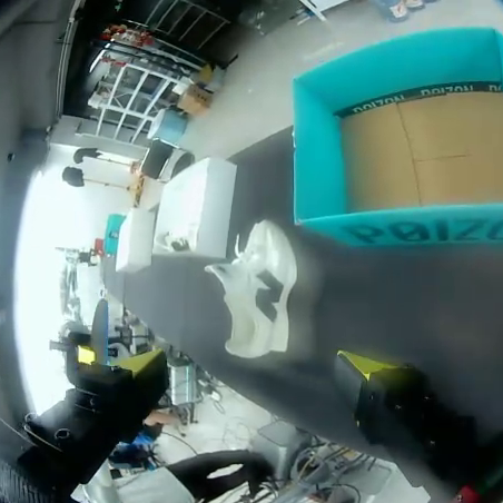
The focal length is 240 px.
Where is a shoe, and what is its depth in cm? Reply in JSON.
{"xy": [257, 280], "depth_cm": 44.8}
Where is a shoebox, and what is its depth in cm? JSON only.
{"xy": [433, 139], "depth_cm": 26.4}
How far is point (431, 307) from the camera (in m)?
0.276
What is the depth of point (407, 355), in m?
0.293
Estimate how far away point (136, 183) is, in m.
4.132
